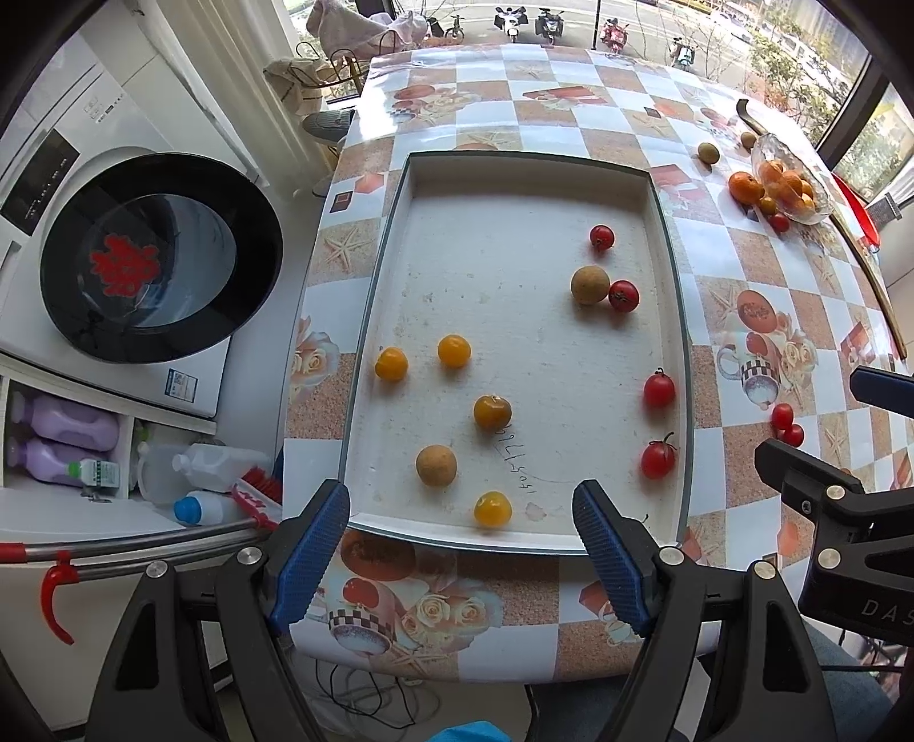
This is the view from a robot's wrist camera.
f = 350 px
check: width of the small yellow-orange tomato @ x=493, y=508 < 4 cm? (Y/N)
Y.

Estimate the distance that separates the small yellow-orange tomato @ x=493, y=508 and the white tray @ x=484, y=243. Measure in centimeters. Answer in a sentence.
The 3D distance between the small yellow-orange tomato @ x=493, y=508 and the white tray @ x=484, y=243 comes to 19.0 cm.

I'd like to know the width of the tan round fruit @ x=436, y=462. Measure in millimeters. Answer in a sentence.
The estimated width of the tan round fruit @ x=436, y=462 is 24 mm.

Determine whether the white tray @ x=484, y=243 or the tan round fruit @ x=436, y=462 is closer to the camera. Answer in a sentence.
For the white tray @ x=484, y=243 versus the tan round fruit @ x=436, y=462, closer to the camera is the tan round fruit.

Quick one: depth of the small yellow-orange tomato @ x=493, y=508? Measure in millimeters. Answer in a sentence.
The camera is separated from the small yellow-orange tomato @ x=493, y=508 by 193 mm.

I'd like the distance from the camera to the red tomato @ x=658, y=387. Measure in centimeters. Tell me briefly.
The red tomato @ x=658, y=387 sits 20.2 cm from the camera.

